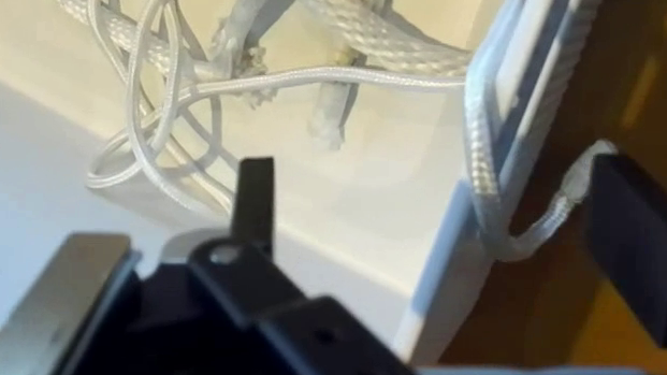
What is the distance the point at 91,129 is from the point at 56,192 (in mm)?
88

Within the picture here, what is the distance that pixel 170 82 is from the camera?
0.402 m

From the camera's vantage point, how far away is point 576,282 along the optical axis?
33.2 centimetres

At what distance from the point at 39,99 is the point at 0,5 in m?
0.067

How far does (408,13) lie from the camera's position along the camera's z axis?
0.344 m

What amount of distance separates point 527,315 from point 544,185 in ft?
0.186

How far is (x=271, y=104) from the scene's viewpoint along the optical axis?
0.388m

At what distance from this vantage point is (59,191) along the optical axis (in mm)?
365

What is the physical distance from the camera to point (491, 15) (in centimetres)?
32.5

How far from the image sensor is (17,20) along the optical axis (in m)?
0.465

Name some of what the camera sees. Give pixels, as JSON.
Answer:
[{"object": "thin white rope", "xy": [489, 203]}]

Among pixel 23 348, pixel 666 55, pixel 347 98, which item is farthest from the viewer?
pixel 347 98

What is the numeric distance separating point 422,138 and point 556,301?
8.9 cm

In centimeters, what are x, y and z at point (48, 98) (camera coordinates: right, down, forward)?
(-16.9, -5.3, 45.8)

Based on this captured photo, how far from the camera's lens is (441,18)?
338mm

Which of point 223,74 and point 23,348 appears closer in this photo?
point 23,348

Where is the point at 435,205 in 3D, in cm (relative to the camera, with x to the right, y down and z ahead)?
(4.5, 0.8, 35.4)

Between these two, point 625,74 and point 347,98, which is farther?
point 347,98
